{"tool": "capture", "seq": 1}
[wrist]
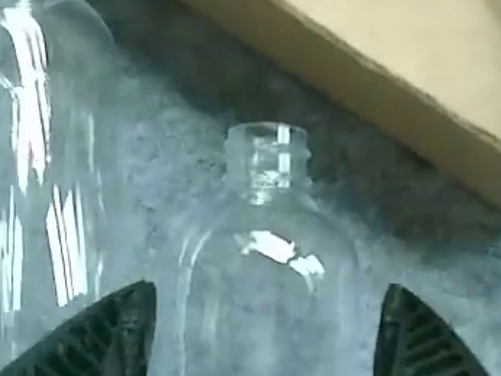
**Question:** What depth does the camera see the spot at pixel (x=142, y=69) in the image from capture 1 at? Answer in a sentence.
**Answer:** Looking through the camera, the spot at pixel (x=142, y=69) in the image from capture 1 is about 16.8 cm away.

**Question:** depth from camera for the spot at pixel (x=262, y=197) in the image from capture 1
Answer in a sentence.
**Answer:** The spot at pixel (x=262, y=197) in the image from capture 1 appears at a camera distance of 16.5 cm.

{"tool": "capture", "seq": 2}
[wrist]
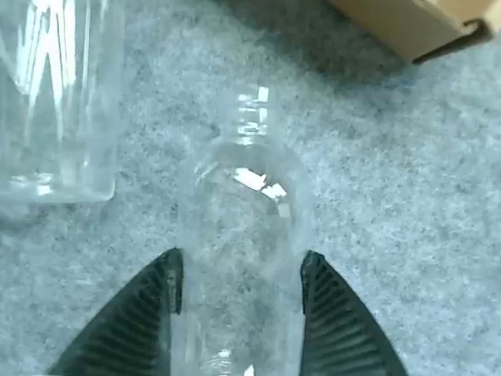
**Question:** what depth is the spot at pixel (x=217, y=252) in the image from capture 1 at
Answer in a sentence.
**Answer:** The depth of the spot at pixel (x=217, y=252) in the image from capture 1 is 16.2 cm.

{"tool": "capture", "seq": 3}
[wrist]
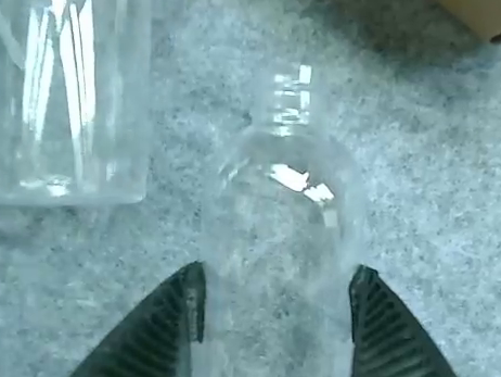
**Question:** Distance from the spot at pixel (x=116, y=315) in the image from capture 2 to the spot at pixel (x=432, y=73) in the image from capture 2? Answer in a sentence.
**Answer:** The real-world distance between the spot at pixel (x=432, y=73) in the image from capture 2 and the spot at pixel (x=116, y=315) in the image from capture 2 is approximately 11.3 cm.

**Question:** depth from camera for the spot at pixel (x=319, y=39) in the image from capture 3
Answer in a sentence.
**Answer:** Measured from the camera, the spot at pixel (x=319, y=39) in the image from capture 3 is 12.3 cm away.

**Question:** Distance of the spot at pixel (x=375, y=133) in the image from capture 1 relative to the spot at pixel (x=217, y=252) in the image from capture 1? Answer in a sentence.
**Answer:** Measured point to point, the spot at pixel (x=217, y=252) in the image from capture 1 and the spot at pixel (x=375, y=133) in the image from capture 1 are 5.0 cm apart.

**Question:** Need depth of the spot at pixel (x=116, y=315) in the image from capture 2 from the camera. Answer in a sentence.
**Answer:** The spot at pixel (x=116, y=315) in the image from capture 2 appears at a camera distance of 9.4 cm.

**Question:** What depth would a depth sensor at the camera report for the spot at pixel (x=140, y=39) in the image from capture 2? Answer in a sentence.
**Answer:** From the lens, the spot at pixel (x=140, y=39) in the image from capture 2 is about 12.3 cm away.

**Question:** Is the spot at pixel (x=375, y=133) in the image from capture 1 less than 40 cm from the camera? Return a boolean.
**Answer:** True

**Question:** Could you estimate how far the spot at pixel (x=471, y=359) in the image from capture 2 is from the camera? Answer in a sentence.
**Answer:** The distance between the lens and the spot at pixel (x=471, y=359) in the image from capture 2 is 14.1 cm.

